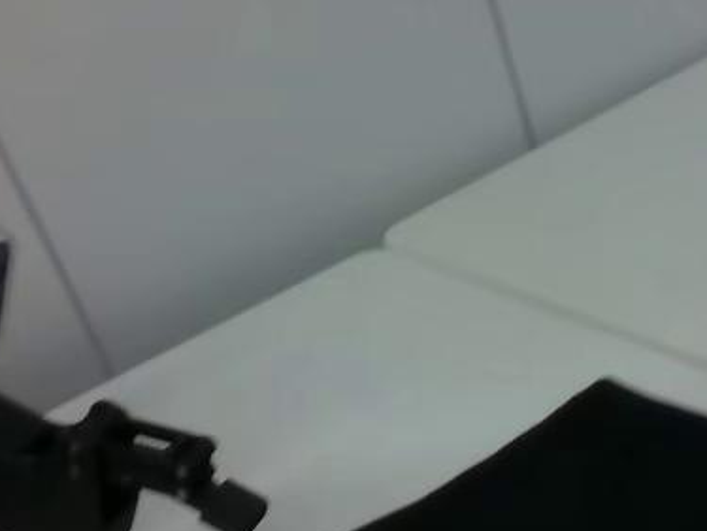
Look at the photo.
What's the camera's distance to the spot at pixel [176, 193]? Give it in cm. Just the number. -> 86.6
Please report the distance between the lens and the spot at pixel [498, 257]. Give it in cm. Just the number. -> 77.7
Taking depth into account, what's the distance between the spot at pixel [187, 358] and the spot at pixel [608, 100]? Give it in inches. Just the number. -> 17.6
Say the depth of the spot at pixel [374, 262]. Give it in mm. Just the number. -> 843
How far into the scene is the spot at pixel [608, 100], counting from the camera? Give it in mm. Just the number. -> 998
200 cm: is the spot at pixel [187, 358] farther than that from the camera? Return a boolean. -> False
